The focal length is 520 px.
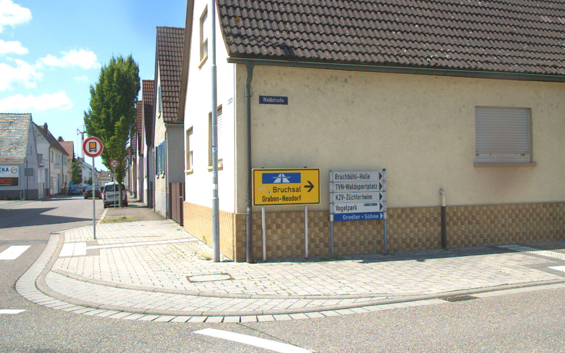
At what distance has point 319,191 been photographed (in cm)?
1037

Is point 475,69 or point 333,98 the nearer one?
point 333,98

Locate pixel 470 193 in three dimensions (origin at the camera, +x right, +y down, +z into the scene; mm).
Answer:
(4276, 380, 11856)

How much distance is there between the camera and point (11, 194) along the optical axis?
5542 centimetres

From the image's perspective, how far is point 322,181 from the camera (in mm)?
10464

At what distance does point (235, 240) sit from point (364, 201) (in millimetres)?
2797

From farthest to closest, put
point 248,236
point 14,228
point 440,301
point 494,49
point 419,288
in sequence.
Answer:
1. point 14,228
2. point 494,49
3. point 248,236
4. point 419,288
5. point 440,301

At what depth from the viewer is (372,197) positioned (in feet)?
35.9

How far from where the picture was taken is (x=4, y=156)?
5591 cm

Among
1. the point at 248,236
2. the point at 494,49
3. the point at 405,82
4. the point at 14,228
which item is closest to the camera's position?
the point at 248,236

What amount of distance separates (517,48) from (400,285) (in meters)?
7.75

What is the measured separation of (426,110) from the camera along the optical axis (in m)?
11.5

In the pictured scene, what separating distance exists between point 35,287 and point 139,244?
5347 mm

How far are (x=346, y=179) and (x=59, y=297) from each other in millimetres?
5802

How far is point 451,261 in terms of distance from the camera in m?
9.96

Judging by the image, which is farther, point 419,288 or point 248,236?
point 248,236

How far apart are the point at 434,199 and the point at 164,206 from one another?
648 inches

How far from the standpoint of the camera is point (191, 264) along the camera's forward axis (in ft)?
32.0

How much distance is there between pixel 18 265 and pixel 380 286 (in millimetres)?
7593

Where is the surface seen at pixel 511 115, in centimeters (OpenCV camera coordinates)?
(544, -138, 1238)

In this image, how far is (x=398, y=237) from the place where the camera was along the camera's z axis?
11.2 meters

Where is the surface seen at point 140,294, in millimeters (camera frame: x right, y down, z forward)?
(-2087, 1650, 7605)

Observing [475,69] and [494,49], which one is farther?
[494,49]
